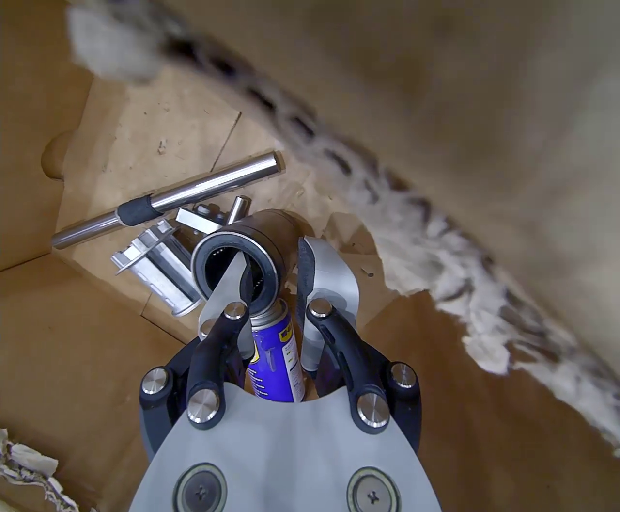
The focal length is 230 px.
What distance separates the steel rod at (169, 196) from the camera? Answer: The camera is 179 mm from the steel rod at (169, 196).
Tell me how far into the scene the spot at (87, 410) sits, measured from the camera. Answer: About 171 mm from the camera.
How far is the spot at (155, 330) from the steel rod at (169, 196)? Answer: approx 144 mm
